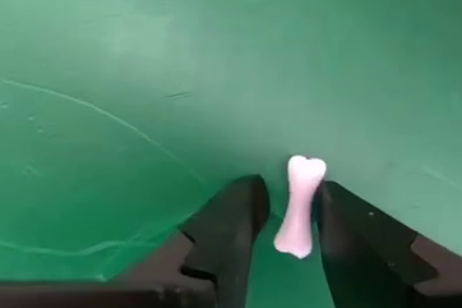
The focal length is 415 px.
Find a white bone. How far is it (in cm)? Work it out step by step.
Pixel: (297, 206)
Edge pixels: (291, 254), (308, 159)
Size in pixels = sqrt((308 - 291)**2 + (254 - 159)**2) = 97 px
Physical size ~ 2.2 cm
Distance = focal length * physical size / size in pixels = 415 * 2.2 / 97 = 9.4 cm
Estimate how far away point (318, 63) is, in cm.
9.5
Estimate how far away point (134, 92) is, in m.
0.09
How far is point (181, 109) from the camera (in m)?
0.09
